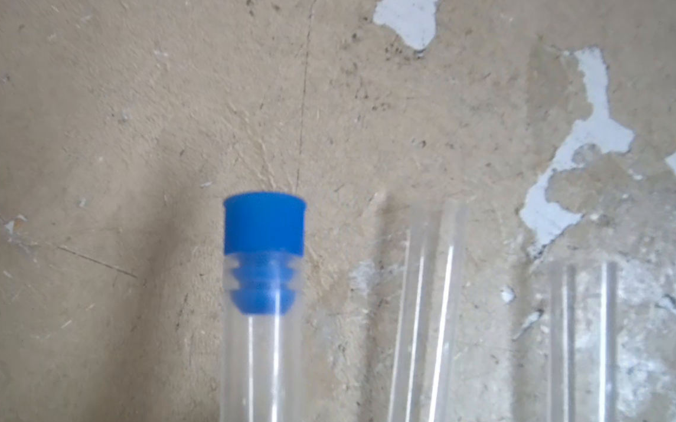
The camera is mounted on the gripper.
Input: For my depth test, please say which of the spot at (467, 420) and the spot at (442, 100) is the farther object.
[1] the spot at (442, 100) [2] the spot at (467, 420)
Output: 1
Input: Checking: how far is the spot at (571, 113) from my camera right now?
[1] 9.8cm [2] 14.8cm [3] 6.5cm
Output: 2
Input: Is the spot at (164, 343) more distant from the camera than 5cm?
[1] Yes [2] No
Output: 1
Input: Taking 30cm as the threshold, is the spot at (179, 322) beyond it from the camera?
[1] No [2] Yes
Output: 1
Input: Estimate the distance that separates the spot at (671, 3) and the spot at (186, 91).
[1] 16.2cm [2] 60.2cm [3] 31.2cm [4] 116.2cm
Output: 1
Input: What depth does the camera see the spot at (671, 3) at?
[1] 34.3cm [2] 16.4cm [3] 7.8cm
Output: 2
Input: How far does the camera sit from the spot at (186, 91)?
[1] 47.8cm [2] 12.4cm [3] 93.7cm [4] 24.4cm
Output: 2
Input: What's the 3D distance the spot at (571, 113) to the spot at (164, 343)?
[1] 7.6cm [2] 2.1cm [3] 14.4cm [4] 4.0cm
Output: 3
